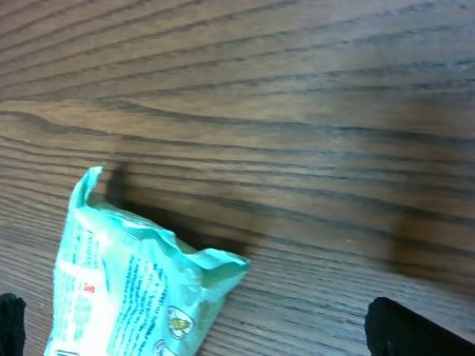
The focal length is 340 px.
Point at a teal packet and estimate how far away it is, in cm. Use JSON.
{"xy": [141, 288], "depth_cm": 12.5}
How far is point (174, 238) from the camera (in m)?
0.117
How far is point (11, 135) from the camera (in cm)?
18.6
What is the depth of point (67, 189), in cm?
17.3
